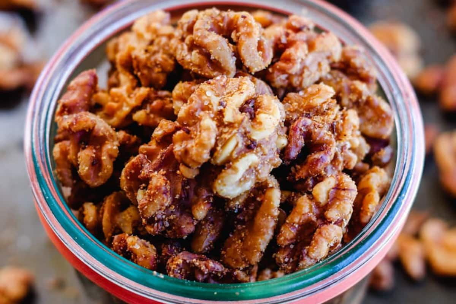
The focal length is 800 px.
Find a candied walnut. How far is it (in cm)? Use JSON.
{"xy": [230, 133], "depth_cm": 18.7}
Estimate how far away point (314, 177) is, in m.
0.200
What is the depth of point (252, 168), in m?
0.189
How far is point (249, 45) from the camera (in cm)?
20.3
